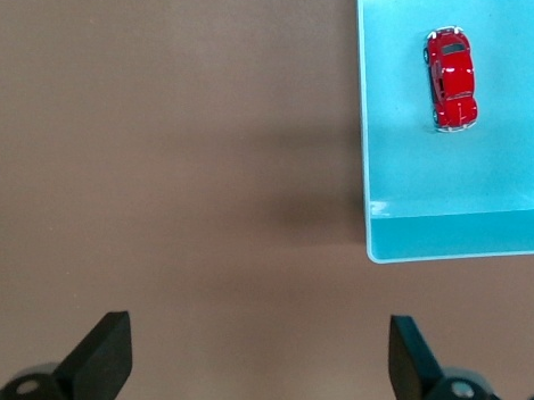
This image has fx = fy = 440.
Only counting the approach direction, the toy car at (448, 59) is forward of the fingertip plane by 32.2 cm.
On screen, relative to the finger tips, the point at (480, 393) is lower.
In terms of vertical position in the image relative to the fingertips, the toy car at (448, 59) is further up.
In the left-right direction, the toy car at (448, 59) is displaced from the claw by 17.9 cm right.
